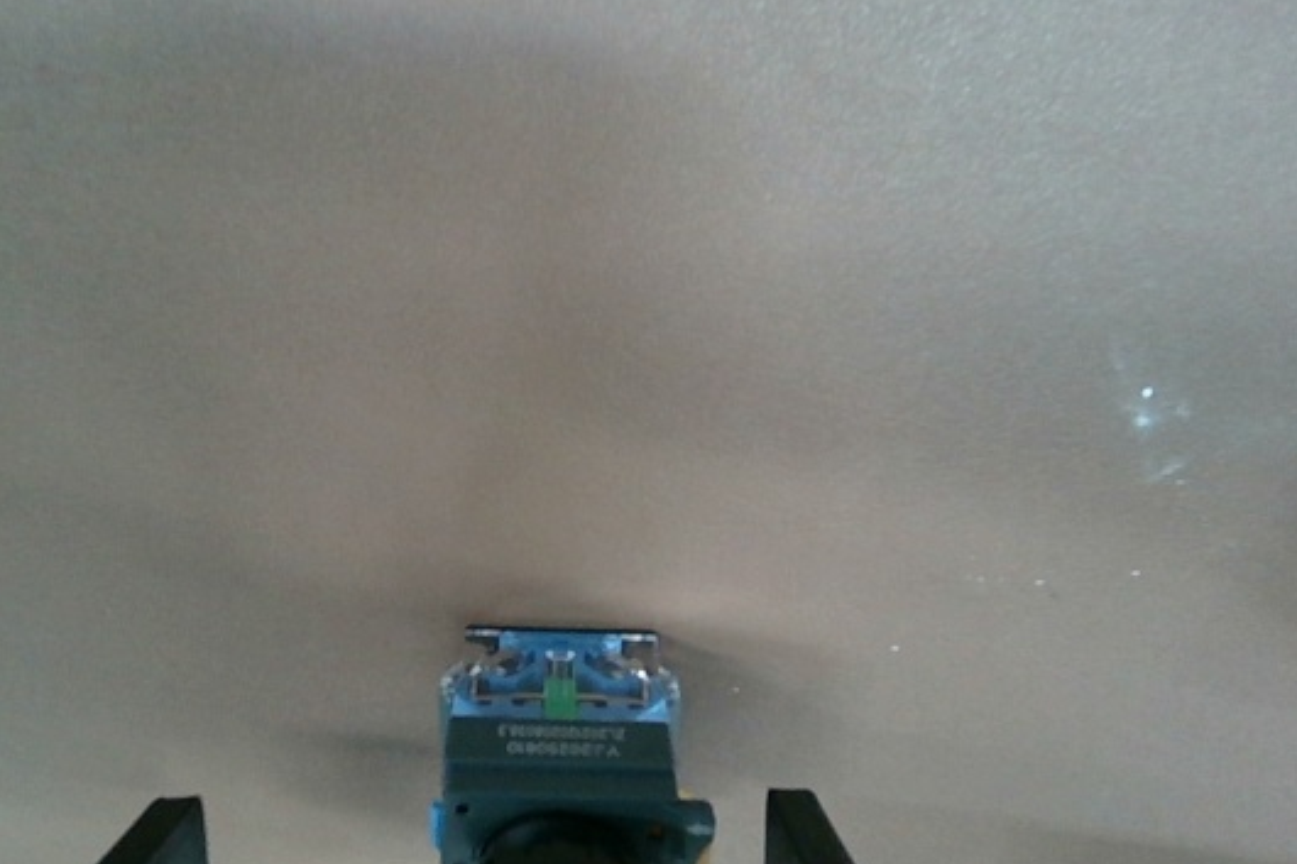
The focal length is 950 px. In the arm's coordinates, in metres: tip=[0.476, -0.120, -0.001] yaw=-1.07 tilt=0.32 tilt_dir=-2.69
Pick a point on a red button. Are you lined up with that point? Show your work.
Red button: at (559, 801)
Spot straight below the gripper: (495, 774)
Gap right in the image: about 0.012 m
Gap up in the image: about 0.029 m (measured in the arm's xy plane; from this camera angle, the point appears below the landing spot)
Image right, in the arm's axes = (cos(yaw), sin(yaw)) = (cos(-1.07), sin(-1.07)) = (0.480, -0.877)
Image up, in the arm's axes = (-sin(yaw), cos(yaw)) = (0.877, 0.480)
Move = gap right * image right + gap up * image up = 0.012 * (0.480, -0.877) + 0.029 * (0.877, 0.480) = (0.031, 0.003) m
Target = tip + move = (0.476, -0.120) + (0.031, 0.003) = (0.507, -0.117) m
Length of the move = sqrt(0.031^2 + 0.003^2) = 0.031 m
Lined up (within 0.02 m)? 0.031 >= 0.02, so no
